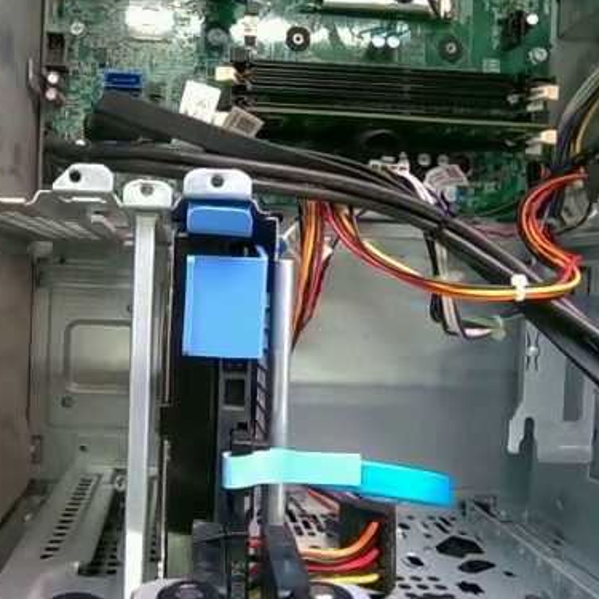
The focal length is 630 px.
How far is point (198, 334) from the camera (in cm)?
16.2
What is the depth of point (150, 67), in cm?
30.0
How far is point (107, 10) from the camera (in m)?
0.30
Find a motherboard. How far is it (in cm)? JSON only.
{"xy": [382, 37], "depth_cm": 30.1}
